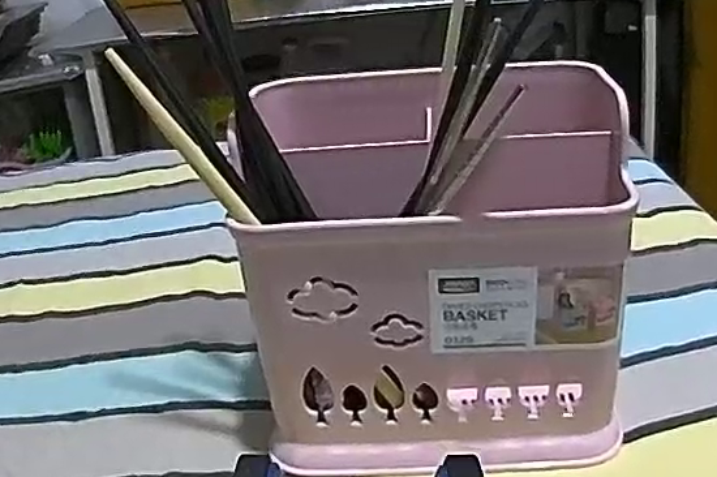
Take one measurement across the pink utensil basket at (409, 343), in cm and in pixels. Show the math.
Real span ~ 13.8 cm
Opposite edges: (244, 279), (626, 260)
Span in the image = sqrt((626 - 244)**2 + (279 - 260)**2) = 382 px
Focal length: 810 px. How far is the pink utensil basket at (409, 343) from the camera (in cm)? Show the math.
Depth = focal length * real span / span in the image = 810 * 13.8 / 382 = 29.3 cm
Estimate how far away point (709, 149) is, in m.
1.552
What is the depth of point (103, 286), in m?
0.494
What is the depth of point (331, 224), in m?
0.274
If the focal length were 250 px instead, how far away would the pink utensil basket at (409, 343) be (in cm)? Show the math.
Depth = focal length * real span / span in the image = 250 * 13.8 / 382 = 9.0 cm
